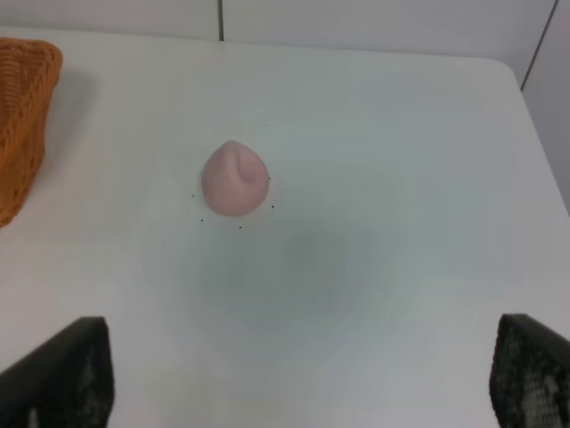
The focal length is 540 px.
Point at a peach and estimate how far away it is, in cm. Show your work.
Location: (235, 178)
Edge pixels: (209, 206), (258, 156)
Span in the image = sqrt((258 - 209)^2 + (206 - 156)^2) = 70 px
Actual span: about 6.5 cm
Depth = focal length * actual span / span in the image = 540 * 6.5 / 70 = 50.1 cm
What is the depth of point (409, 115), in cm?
59.1
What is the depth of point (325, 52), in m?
0.670
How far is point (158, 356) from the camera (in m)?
0.398
